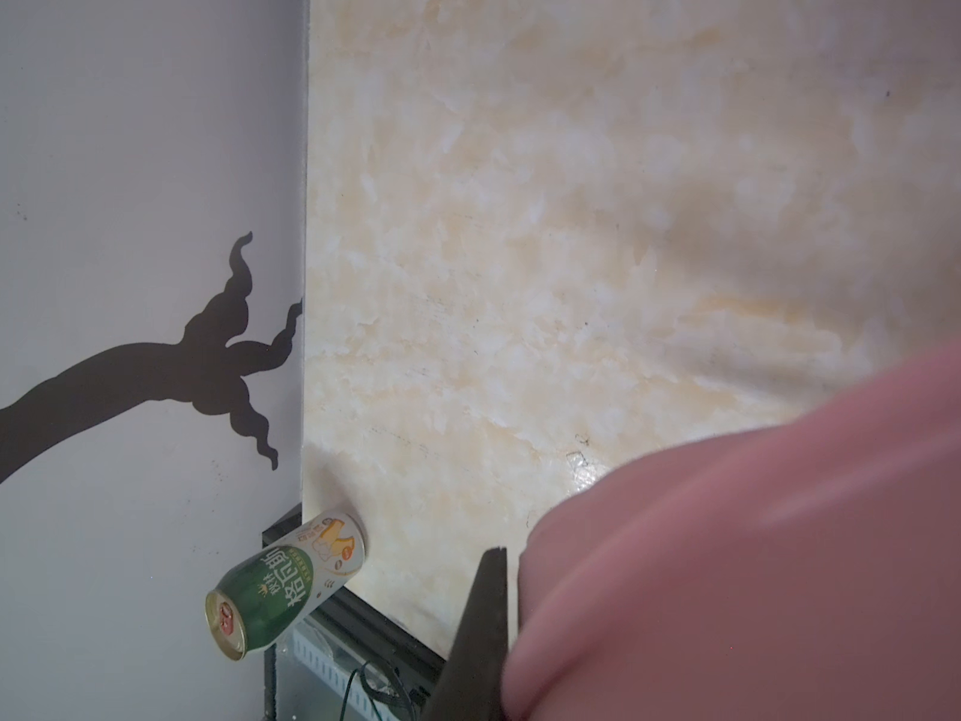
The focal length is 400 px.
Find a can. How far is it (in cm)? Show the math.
Position in the image: (287, 593)
Opposite edges: (261, 551), (311, 611)
Apparent span = sqrt((311 - 261)^2 + (611 - 551)^2) = 78 px
Actual span: about 6.3 cm
Distance = focal length * actual span / apparent span = 400 * 6.3 / 78 = 32.3 cm
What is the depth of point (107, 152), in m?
0.298
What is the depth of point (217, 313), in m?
0.390
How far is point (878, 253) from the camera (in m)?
0.190
